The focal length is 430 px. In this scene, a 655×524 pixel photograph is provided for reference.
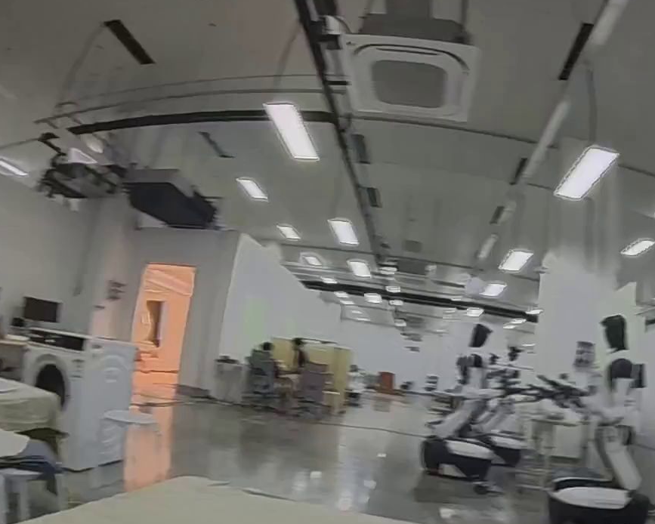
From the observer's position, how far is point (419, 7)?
325.9 centimetres

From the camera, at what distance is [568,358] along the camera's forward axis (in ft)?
18.53

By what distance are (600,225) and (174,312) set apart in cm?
788.1

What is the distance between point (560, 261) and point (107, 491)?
6654 mm

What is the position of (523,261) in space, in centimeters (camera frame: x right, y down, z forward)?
(366.5, -12.9, 757.7)

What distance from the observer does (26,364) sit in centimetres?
241.5

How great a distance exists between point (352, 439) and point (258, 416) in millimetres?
1629

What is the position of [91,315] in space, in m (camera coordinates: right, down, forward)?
(-4.349, 0.733, 7.192)

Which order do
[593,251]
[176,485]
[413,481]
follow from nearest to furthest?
1. [176,485]
2. [413,481]
3. [593,251]

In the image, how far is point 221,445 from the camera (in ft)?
13.28

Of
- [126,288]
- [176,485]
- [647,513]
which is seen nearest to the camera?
[176,485]

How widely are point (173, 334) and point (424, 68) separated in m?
6.76

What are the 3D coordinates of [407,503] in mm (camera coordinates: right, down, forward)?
(585, 1835, 2861)

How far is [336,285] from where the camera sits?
8904mm

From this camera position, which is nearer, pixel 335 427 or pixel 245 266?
pixel 335 427

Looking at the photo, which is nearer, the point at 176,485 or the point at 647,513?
the point at 176,485

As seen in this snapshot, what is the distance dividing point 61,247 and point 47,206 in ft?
2.68

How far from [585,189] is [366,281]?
5.00m

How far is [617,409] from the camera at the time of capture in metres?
2.20

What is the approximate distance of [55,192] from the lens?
6.88 metres

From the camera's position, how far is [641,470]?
310.3 cm

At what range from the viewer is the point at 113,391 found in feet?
8.57

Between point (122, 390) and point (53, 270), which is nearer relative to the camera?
point (122, 390)
